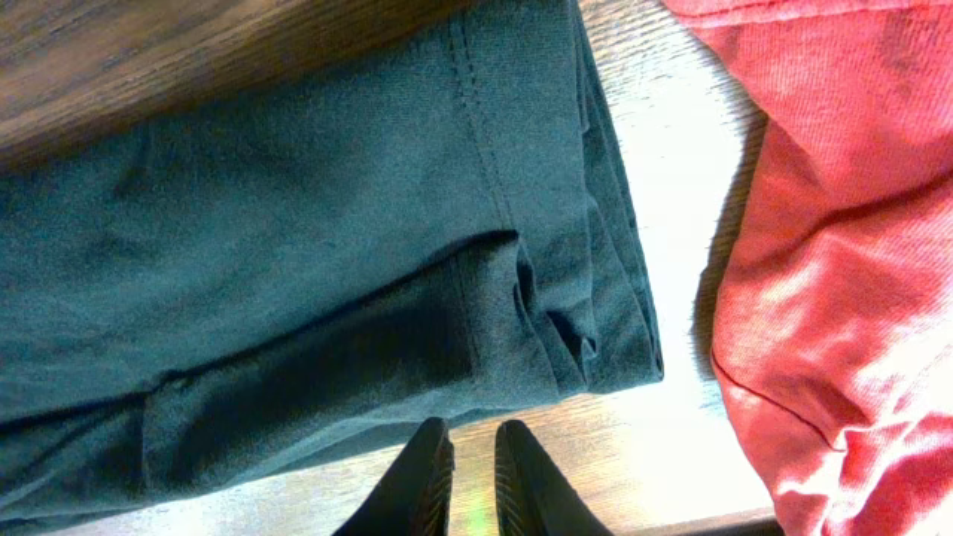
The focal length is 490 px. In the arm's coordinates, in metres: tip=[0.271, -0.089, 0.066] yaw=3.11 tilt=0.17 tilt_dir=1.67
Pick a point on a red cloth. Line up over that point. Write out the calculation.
Red cloth: at (831, 349)
Where the gripper would land: (468, 273)
Error right in the picture ≈ 0.110 m
Error up in the picture ≈ -0.020 m
Picture right, in the arm's axes = (cos(yaw), sin(yaw)) = (cos(3.11), sin(3.11)) = (-1.000, 0.032)
Picture up, in the arm's axes = (-sin(yaw), cos(yaw)) = (-0.032, -1.000)
Move = error right × picture right + error up × picture up = 0.110 × (-1.000, 0.032) + (-0.020) × (-0.032, -1.000) = (-0.109, 0.024) m
New position = tip + move = (0.271, -0.089) + (-0.109, 0.024) = (0.162, -0.065) m
Distance to move = √((-0.109)² + 0.024²) = 0.112 m
Lined up already (within 0.02 m)? 0.112 ≥ 0.02, so no
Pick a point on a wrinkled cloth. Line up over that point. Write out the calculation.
Wrinkled cloth: at (325, 262)
Where the gripper would land: (468, 273)
Error right in the picture ≈ -0.044 m
Error up in the picture ≈ 0.001 m
Picture right, in the arm's axes = (cos(yaw), sin(yaw)) = (cos(3.11), sin(3.11)) = (-1.000, 0.032)
Picture up, in the arm's axes = (-sin(yaw), cos(yaw)) = (-0.032, -1.000)
Move = error right × picture right + error up × picture up = -0.044 × (-1.000, 0.032) + 0.001 × (-0.032, -1.000) = (0.044, -0.002) m
New position = tip + move = (0.271, -0.089) + (0.044, -0.002) = (0.315, -0.091) m
Distance to move = √(0.044² + (-0.002)²) = 0.044 m
Lined up already (within 0.02 m)? 0.044 ≥ 0.02, so no
